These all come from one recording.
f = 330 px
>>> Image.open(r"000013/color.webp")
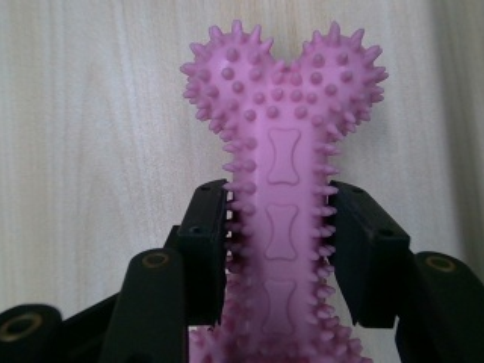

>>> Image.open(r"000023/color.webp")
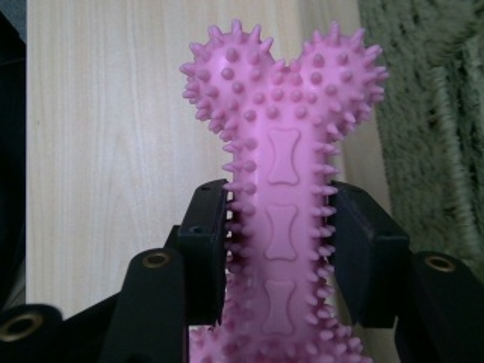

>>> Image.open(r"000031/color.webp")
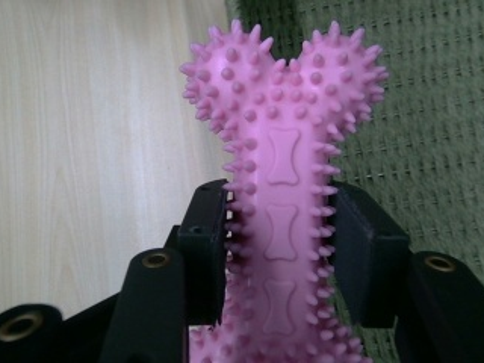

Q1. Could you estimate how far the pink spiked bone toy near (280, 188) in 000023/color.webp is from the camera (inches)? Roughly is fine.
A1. 3 inches

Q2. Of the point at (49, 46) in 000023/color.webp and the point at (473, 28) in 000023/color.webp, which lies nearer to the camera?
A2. the point at (473, 28) in 000023/color.webp

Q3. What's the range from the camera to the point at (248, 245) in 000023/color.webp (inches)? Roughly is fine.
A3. 3 inches

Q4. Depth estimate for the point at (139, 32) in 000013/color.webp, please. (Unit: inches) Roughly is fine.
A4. 5 inches

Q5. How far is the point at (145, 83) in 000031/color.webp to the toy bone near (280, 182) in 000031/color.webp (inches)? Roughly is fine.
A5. 10 inches

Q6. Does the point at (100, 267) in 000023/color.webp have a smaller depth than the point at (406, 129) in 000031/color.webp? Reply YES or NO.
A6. YES

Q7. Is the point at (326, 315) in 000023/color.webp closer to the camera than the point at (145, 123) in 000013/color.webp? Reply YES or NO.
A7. YES

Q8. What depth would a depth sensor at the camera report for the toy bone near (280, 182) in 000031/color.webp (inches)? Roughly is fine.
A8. 3 inches

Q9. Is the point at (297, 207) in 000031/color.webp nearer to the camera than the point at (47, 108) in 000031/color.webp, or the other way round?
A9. the point at (297, 207) in 000031/color.webp

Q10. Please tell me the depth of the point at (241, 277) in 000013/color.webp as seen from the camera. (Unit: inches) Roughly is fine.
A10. 3 inches

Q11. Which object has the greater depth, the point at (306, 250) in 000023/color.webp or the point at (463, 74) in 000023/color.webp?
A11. the point at (463, 74) in 000023/color.webp

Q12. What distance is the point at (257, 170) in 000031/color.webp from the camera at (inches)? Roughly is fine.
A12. 3 inches

